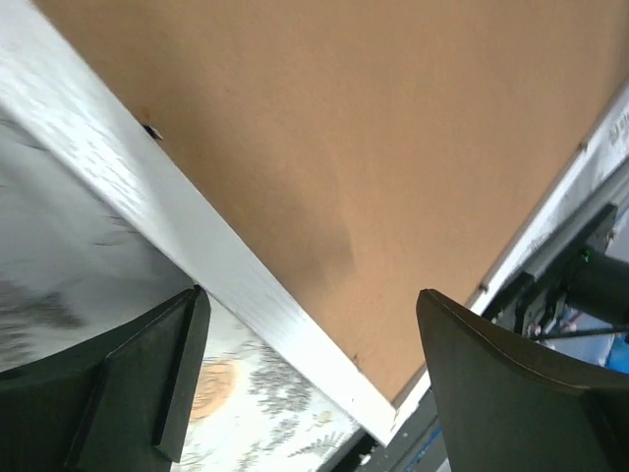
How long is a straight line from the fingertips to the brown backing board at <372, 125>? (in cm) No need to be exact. About 8 cm from the brown backing board at <372, 125>.
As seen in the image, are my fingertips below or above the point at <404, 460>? The fingertips appear above the point at <404, 460> in the image.
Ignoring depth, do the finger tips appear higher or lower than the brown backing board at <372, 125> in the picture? The finger tips are lower in the picture.
